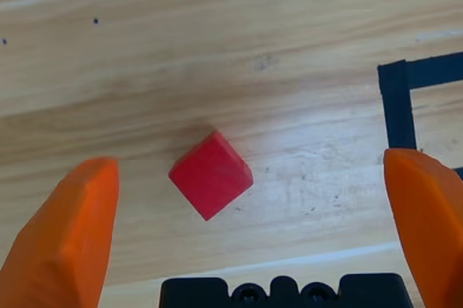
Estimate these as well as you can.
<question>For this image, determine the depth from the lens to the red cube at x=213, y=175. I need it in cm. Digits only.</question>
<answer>29.7</answer>
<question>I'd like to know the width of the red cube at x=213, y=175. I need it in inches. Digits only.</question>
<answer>1.7</answer>
